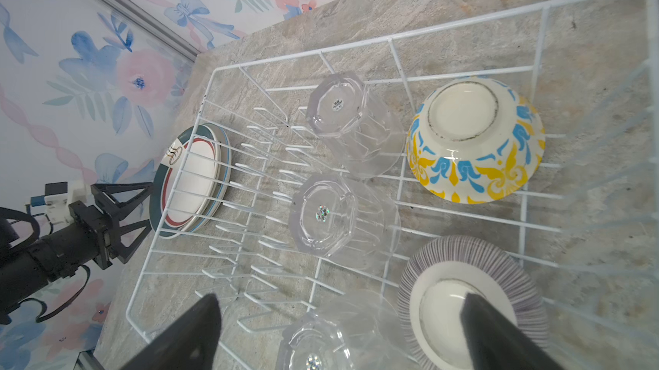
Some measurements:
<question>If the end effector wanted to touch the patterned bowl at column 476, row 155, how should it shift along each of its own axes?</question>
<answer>11.0 cm right, then 0.1 cm up, then 12.1 cm forward</answer>
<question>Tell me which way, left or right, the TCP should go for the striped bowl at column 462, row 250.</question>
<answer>right</answer>
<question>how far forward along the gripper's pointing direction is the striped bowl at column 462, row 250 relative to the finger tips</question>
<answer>8.6 cm</answer>
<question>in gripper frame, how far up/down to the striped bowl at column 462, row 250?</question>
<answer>5.9 cm down</answer>
